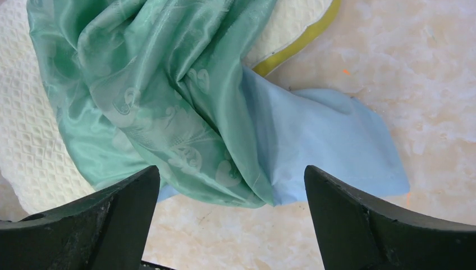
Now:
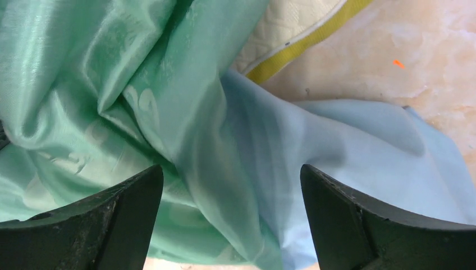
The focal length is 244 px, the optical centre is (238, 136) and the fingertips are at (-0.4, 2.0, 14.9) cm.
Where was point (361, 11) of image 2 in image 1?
[316, 38]
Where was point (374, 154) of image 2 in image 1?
[325, 119]
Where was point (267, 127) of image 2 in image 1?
[263, 99]
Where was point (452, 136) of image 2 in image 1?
[382, 118]
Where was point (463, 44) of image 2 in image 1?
[383, 61]
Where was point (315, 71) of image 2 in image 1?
[295, 75]
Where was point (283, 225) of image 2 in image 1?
[273, 167]
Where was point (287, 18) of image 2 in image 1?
[272, 39]
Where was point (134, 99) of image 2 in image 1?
[194, 75]
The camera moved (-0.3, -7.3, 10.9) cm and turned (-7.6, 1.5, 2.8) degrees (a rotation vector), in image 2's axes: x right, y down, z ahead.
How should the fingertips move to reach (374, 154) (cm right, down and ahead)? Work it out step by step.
In image 1: (325, 119)
Lens distortion: small
With the camera's turn undone = (325, 119) rotated by (7.6, -1.5, -2.8) degrees = (318, 82)
Disparity in y = 82 − 154 = -72 px
Pixels from centre = 82 − 136 = -54 px
Depth = (focal length × move down − pixels from centre × move ahead) ÷ disparity = (244 × (-7.3) − (-54) × 10.9) ÷ (-72) = (-1781.2 − (-588.6)) ÷ (-72) = -1192.6 ÷ (-72) = 16.6 cm
Right of the camera = (x − centre x) × depth ÷ focal length = (374 − 238) × 16.6 ÷ 244 = 9.3 cm
Down from the camera = (y − centre y) × depth ÷ focal length = (154 − 136) × 16.6 ÷ 244 = 1.2 cm
From the fingertips = (right, down, depth) − fingertips = (9.3, 1.2, 16.6) − (-0.4, 2.0, 14.9) = (9.7, -0.8, 1.7) cm
Between the fingers? no
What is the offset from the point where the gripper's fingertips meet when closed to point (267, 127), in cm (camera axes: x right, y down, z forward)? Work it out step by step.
In image 1: (263, 99)
Lens distortion: small
With the camera's turn undone = (263, 99) rotated by (7.6, -1.5, -2.8) degrees = (255, 64)
Disparity in y = 64 − 127 = -63 px
Pixels from centre = 64 − 136 = -72 px
Depth = (focal length × move down − pixels from centre × move ahead) ÷ disparity = (244 × (-7.3) − (-72) × 10.9) ÷ (-63) = (-1781.2 − (-784.8)) ÷ (-63) = -996.4 ÷ (-63) = 15.8 cm
Right of the camera = (x − centre x) × depth ÷ focal length = (267 − 238) × 15.8 ÷ 244 = 1.9 cm
Down from the camera = (y − centre y) × depth ÷ focal length = (127 − 136) × 15.8 ÷ 244 = -0.6 cm
From the fingertips = (right, down, depth) − fingertips = (1.9, -0.6, 15.8) − (-0.4, 2.0, 14.9) = (2.3, -2.6, 0.9) cm
Between the fingers? no
